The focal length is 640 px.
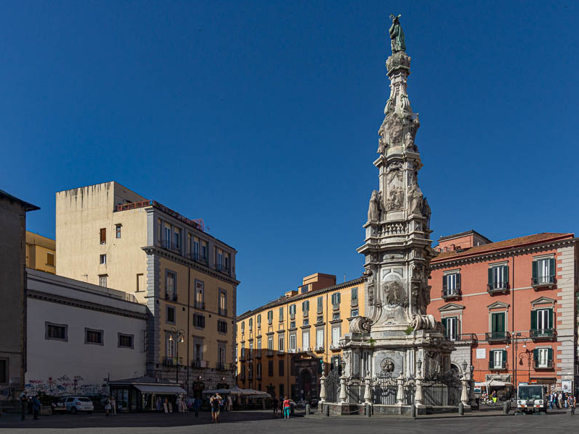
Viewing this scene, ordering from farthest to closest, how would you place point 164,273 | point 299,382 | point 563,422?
1. point 299,382
2. point 164,273
3. point 563,422

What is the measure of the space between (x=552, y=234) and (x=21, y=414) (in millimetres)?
43086

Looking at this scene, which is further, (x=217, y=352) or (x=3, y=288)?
(x=217, y=352)

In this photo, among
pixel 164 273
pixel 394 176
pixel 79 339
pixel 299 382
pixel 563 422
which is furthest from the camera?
pixel 299 382

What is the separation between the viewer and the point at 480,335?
56.0 metres

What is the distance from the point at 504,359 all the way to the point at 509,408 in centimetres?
1833

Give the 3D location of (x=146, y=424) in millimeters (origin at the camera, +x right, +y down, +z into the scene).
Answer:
(-6329, 9181, 28159)

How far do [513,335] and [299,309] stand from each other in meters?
31.0

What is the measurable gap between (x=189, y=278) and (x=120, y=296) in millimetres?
7326

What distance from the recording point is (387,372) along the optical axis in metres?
32.5

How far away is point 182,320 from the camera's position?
55.5 m

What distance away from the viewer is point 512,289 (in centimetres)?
5449

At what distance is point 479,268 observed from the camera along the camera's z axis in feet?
189

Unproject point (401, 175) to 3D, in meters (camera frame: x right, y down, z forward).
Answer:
(6.29, -2.34, 35.84)

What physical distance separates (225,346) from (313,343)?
14832 mm

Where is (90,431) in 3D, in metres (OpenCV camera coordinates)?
(-7.22, 7.77, 23.03)

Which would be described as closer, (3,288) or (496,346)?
(3,288)

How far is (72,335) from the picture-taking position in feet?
142

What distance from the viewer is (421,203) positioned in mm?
34846

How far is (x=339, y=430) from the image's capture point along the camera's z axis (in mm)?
23024

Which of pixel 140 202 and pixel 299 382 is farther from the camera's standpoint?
pixel 299 382

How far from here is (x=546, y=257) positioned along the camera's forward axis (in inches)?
2071

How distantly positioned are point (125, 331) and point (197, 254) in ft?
41.7
